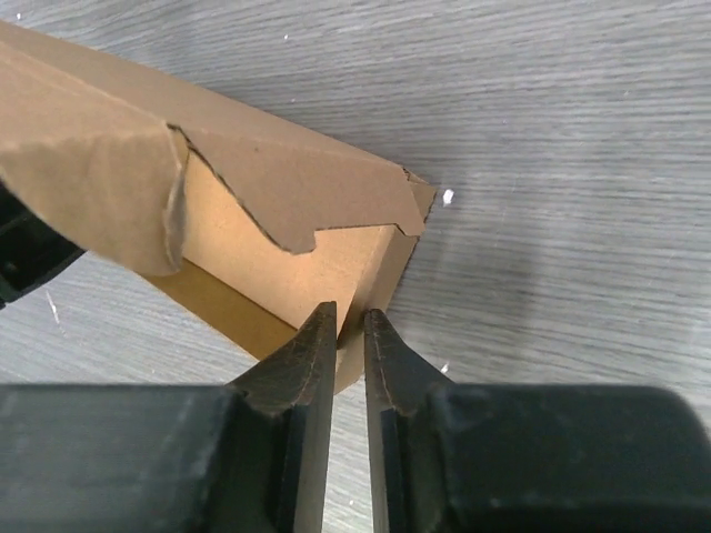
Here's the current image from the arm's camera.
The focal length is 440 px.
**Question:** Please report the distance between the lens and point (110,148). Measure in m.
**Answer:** Around 0.07 m.

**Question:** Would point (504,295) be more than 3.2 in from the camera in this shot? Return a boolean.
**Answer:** True

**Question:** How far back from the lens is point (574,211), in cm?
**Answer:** The camera is 13 cm from point (574,211).

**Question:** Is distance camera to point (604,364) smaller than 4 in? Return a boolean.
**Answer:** False

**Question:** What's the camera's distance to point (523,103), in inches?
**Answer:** It's about 5 in away.

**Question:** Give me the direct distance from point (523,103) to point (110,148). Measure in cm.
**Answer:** ~12 cm

